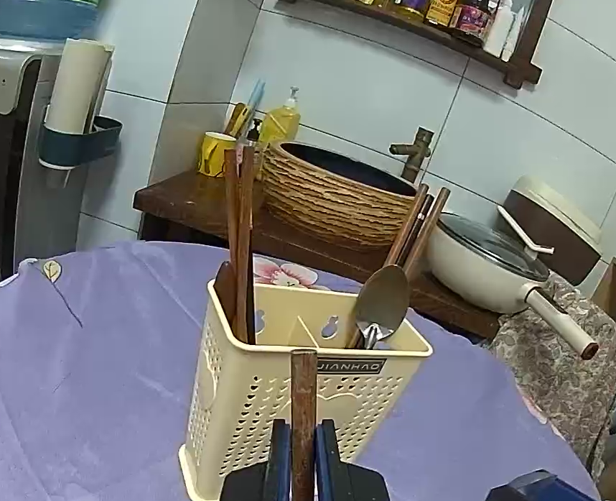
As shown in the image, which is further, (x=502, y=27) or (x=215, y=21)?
(x=502, y=27)

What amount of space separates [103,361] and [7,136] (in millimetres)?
510

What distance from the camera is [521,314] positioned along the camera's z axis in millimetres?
856

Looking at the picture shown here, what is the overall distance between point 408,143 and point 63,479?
3.800ft

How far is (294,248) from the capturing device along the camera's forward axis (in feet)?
2.766

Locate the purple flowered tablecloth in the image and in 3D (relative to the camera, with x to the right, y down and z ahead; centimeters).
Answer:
(29,430), at (-22.1, 13.3, 27.6)

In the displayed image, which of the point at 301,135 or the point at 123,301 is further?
the point at 301,135

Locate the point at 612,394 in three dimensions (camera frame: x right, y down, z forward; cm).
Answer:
(74.4, 31.7, 84.3)

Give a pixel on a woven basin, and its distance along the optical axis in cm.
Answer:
(337, 192), 83.9 cm

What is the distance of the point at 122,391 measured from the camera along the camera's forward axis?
35.5 centimetres

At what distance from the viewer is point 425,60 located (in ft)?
3.708

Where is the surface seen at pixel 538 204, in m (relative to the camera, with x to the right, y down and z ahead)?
(0.565, -0.131, 0.988)

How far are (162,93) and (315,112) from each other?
487 mm

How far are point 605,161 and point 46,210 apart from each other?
1.496m

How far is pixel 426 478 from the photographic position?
0.372 metres

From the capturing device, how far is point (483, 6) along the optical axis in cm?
95.6

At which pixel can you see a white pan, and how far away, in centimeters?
(488, 272), 80.4 centimeters

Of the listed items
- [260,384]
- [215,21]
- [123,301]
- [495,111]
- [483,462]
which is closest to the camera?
[260,384]

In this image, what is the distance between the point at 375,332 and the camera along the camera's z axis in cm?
32.1

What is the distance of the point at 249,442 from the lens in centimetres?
26.2

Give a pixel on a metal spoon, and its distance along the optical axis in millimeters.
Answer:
(384,297), 312 millimeters

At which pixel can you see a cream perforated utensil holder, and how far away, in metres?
(243, 404), 0.240 metres
